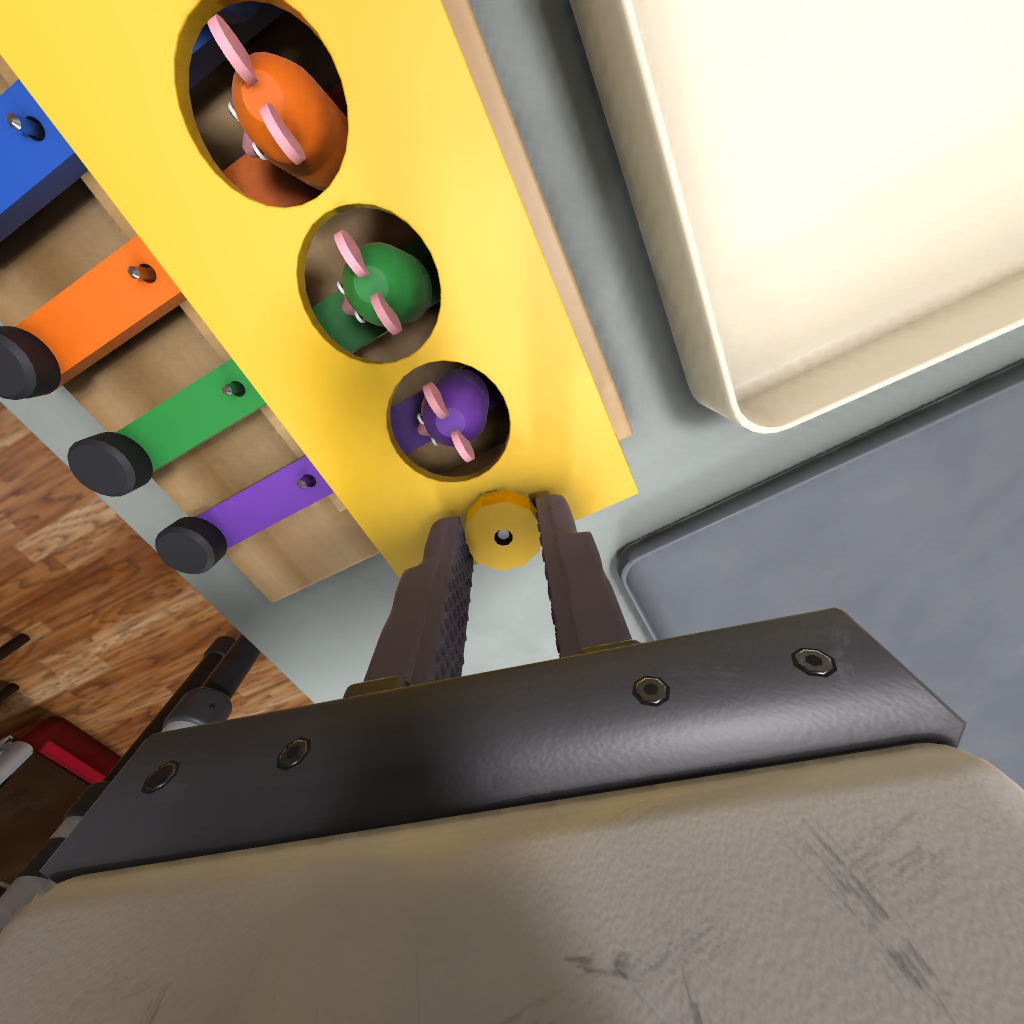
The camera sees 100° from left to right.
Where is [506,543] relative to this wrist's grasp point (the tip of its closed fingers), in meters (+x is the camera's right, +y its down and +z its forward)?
(0.001, 0.005, -0.002)

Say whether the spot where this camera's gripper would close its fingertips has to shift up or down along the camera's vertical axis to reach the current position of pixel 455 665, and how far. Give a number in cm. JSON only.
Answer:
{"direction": "down", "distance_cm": 3.2}

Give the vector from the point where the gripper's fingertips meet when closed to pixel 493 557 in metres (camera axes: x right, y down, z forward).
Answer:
(-0.004, 0.010, -0.001)

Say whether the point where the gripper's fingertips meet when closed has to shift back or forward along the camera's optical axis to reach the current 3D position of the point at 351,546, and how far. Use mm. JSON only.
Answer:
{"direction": "forward", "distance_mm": 84}

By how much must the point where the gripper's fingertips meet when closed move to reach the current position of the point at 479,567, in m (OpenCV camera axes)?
(-0.017, 0.028, 0.112)

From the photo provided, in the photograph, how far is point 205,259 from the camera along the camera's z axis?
0.399 feet

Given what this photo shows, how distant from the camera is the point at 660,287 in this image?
18.8 cm

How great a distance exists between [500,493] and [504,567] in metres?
0.027

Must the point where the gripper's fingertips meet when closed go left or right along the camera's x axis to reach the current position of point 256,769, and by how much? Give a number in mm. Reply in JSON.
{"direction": "left", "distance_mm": 32}

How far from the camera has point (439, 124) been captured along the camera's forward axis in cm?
10.9

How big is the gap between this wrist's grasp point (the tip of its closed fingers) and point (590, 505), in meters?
0.035

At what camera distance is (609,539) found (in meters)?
0.257

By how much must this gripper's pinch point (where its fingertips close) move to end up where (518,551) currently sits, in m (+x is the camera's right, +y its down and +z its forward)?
(0.005, 0.008, -0.002)

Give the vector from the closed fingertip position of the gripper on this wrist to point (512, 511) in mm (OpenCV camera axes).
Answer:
(3, -7, -9)

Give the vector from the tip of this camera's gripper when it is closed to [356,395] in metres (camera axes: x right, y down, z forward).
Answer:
(-0.048, -0.045, -0.013)

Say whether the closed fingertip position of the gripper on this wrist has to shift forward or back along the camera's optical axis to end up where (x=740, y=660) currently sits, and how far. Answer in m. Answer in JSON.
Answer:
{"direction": "back", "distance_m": 0.096}

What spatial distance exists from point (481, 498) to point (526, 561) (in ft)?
0.091

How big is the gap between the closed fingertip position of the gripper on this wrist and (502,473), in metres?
0.020

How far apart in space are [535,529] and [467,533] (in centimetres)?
2.4

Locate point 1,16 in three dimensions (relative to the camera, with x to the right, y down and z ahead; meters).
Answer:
(-0.119, -0.116, 0.099)
